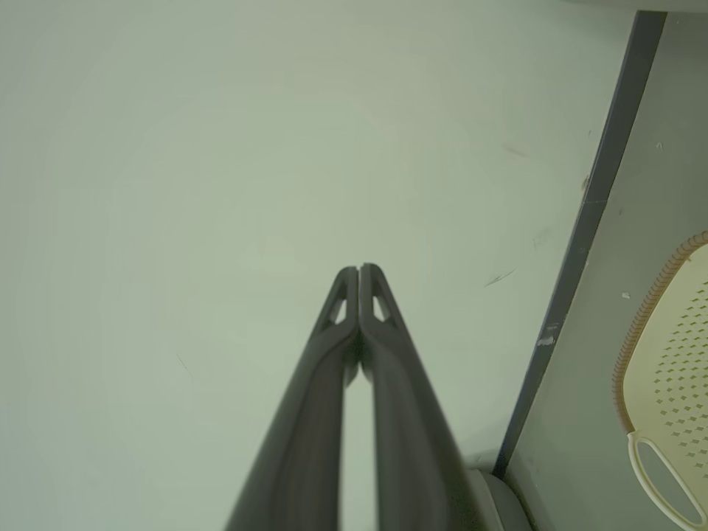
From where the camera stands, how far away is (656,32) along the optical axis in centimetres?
45.0

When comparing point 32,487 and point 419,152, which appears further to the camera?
point 32,487

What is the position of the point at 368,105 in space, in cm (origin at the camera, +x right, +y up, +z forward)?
(1.8, 20.6, 46.5)

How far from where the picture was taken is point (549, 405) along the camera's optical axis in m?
0.866

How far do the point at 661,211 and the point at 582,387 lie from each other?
396 millimetres

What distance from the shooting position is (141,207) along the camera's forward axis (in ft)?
1.650

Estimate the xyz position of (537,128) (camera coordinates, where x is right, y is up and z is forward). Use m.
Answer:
(0.259, 0.194, 0.517)

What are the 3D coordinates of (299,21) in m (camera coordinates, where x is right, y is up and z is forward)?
(-0.061, 0.275, 0.399)

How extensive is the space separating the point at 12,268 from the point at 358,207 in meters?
0.545

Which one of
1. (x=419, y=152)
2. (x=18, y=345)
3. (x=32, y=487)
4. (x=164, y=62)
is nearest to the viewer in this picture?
(x=164, y=62)

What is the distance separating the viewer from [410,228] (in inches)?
23.27

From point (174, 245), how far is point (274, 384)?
383 mm

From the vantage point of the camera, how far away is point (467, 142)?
0.516m

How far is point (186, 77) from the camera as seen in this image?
41.5cm

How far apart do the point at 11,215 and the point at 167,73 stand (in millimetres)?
315

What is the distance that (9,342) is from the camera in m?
0.606

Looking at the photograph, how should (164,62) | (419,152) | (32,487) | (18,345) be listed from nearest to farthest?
1. (164,62)
2. (419,152)
3. (18,345)
4. (32,487)

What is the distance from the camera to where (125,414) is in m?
0.766

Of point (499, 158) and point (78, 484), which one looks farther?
point (78, 484)

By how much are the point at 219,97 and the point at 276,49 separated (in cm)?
9.1

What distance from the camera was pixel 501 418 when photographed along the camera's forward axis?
999 mm

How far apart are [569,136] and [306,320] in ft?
1.695

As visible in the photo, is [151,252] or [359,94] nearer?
[359,94]
